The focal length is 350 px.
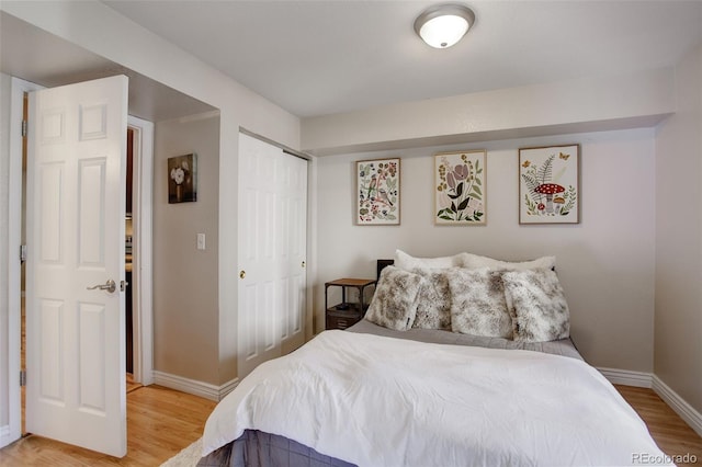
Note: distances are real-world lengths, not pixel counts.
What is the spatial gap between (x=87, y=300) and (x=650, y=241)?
151 inches

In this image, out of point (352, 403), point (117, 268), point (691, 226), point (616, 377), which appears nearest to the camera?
point (352, 403)

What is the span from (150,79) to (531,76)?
2523mm

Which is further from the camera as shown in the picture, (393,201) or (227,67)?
(393,201)

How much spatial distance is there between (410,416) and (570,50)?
2317 millimetres

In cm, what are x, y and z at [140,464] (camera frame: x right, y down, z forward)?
(-112, 123, 185)

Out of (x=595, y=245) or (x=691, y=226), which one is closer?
(x=691, y=226)

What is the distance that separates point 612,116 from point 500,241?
1202 millimetres

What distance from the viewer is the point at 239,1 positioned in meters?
1.72

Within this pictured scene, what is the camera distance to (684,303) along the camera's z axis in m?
2.25

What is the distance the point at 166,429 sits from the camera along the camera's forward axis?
218cm

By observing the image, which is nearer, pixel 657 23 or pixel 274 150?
pixel 657 23

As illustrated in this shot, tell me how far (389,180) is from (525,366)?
2.20 metres

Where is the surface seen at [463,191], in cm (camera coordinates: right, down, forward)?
(102, -38, 315)

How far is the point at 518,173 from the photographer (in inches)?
117

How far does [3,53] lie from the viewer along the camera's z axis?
1711mm

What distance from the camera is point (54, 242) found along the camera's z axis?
1985mm

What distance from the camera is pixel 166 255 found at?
108 inches

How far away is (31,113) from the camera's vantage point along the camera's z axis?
79.3 inches

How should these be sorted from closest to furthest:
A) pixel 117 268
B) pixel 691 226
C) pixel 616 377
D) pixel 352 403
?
1. pixel 352 403
2. pixel 117 268
3. pixel 691 226
4. pixel 616 377

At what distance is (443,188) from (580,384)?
6.85 feet

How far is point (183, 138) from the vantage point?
2660 mm

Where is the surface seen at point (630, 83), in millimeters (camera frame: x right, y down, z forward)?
(1962, -1052, 2443)
